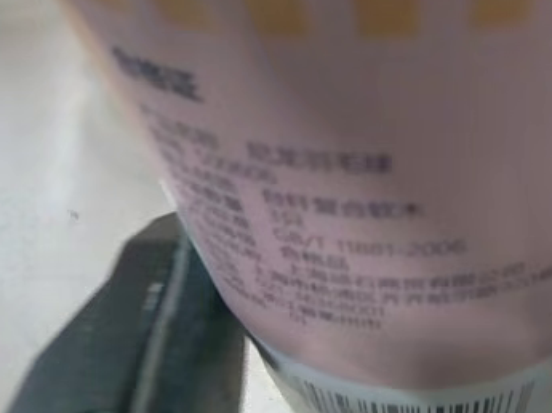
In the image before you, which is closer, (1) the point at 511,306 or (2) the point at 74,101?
(1) the point at 511,306

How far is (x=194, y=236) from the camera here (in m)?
0.062

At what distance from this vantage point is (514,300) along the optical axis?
0.053 m

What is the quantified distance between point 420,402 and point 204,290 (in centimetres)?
2.5

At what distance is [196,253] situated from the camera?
0.071 meters

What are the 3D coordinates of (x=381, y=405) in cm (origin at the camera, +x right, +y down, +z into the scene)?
(1.1, 2.0, 6.4)

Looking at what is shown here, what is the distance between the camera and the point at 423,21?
0.038 meters

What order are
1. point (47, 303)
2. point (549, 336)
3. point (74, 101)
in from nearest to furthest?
point (549, 336), point (47, 303), point (74, 101)

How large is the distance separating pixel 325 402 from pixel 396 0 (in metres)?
0.046

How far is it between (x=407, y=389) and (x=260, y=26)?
3.9 cm

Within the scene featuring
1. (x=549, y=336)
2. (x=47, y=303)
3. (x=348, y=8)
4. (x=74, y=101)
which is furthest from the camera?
(x=74, y=101)

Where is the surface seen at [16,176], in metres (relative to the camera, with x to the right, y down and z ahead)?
(-0.074, -0.009, 0.188)

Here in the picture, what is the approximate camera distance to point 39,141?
0.647ft

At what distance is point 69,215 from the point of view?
0.171 meters

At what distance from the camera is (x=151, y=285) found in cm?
6.8

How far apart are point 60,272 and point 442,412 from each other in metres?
0.117

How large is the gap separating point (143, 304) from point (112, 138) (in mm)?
130

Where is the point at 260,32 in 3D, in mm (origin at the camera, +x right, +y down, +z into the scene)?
(-1, -11, 41)

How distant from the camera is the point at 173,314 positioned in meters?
0.065

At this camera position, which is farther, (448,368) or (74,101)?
(74,101)

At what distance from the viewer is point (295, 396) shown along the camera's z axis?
74mm
